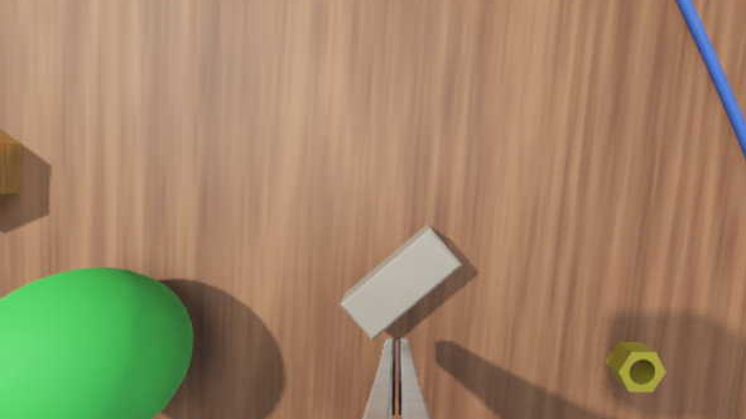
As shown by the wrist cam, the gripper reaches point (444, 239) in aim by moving up.
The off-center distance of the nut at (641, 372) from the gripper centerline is 118 millimetres right.
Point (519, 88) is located 126 millimetres from the end effector's fingertips.
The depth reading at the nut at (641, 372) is 163 millimetres.
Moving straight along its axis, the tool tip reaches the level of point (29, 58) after 28 millimetres.
